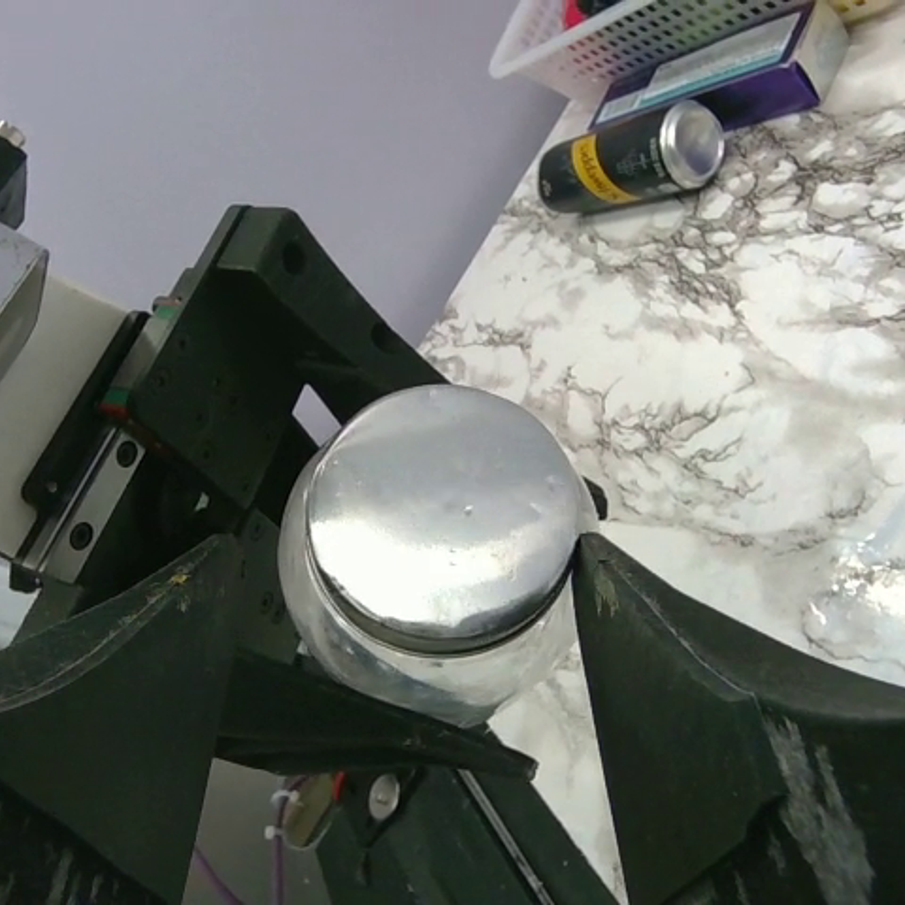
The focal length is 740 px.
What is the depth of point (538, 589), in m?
0.135
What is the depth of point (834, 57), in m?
0.453
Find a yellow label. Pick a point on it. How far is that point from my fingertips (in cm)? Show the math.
Where the fingertips would meet: pixel (404, 554), depth ≈ 14.9 cm
Yellow label: pixel (591, 174), depth ≈ 54.4 cm
Ahead = object depth - fingertip depth = 54.4 - 14.9 = 39.5 cm
Right of the fingertips ≈ 12.1 cm
Down from the fingertips ≈ -22.8 cm
Straight-line distance = sqrt(ahead^2 + right^2 + down^2) = sqrt(39.5^2 + 12.1^2 + (-22.8)^2) = 47.2 cm
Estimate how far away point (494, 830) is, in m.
0.406
